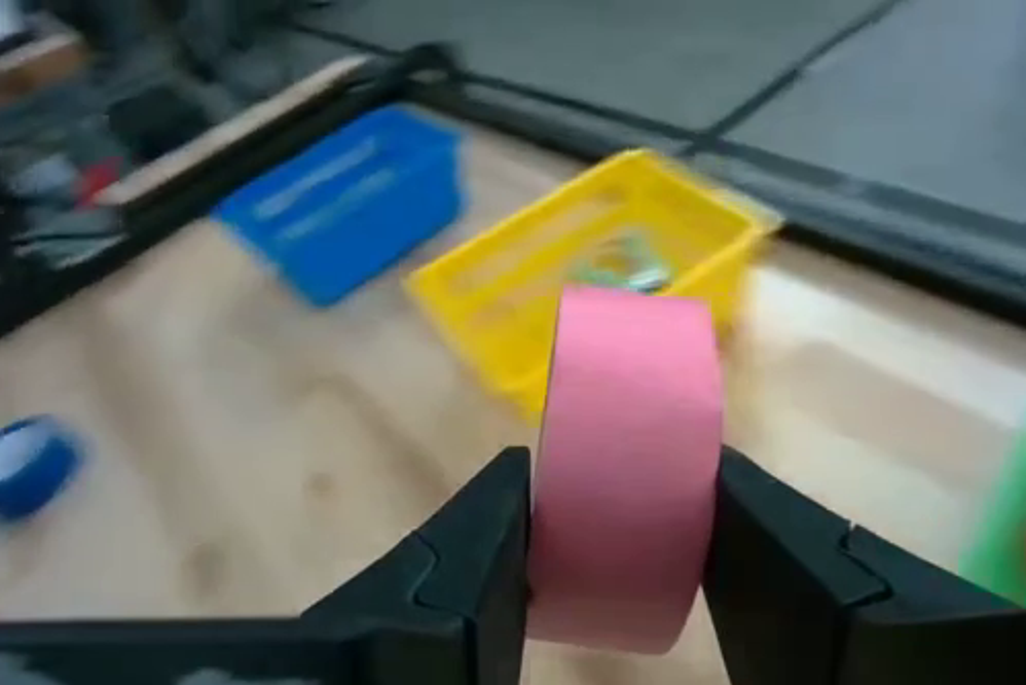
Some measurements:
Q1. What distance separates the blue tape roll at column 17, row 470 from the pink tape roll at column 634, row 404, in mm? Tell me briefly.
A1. Around 434 millimeters.

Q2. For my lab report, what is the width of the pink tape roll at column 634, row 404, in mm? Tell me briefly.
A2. 24 millimeters

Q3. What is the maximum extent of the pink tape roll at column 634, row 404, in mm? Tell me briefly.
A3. Around 56 millimeters long.

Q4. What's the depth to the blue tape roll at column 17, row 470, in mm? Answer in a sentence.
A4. It's about 381 millimeters away.

